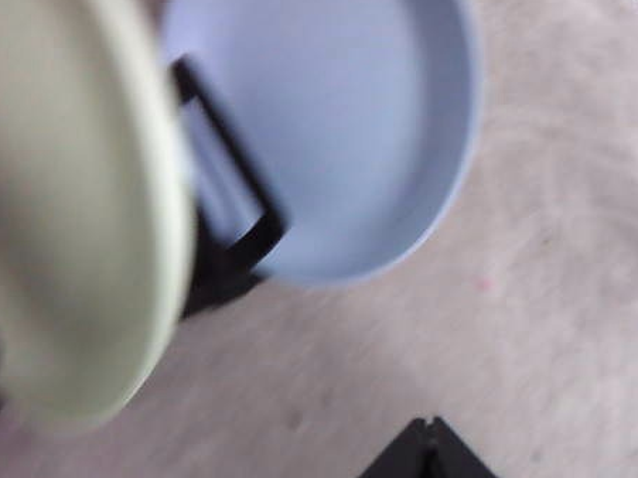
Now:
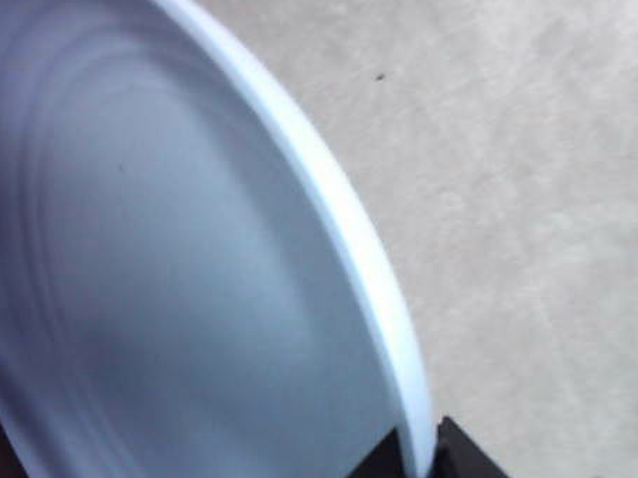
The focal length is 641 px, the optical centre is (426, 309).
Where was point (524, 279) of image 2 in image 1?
[476, 143]
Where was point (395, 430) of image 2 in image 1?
on the gripper
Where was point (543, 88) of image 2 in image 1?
[494, 24]
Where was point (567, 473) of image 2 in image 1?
[497, 259]
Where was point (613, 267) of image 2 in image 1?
[532, 147]
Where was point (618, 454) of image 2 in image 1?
[528, 256]
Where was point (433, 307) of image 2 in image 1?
hidden
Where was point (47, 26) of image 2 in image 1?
out of view
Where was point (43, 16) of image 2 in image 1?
out of view
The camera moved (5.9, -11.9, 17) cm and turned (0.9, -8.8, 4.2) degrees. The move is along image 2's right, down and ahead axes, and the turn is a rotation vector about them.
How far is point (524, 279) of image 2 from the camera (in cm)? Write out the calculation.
In image 1: (476, 143)
Lens distortion: small
With the camera's turn undone = (476, 143) rotated by (-0.9, 8.8, -4.2) degrees = (564, 143)
Shift in y = 143 - 279 = -136 px
Pixels from centre = 143 - 309 = -166 px
Depth = (focal length * move down - pixels from centre * move ahead) / shift = (641 * (-11.9) - (-166) * 17) / (-136) = (-7627.9 - (-2822)) / (-136) = -4805.9 / (-136) = 35.3 cm
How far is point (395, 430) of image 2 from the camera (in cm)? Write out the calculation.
In image 1: it moves with the camera, so can't triangulate
Depth by eye ~ 12.2 cm
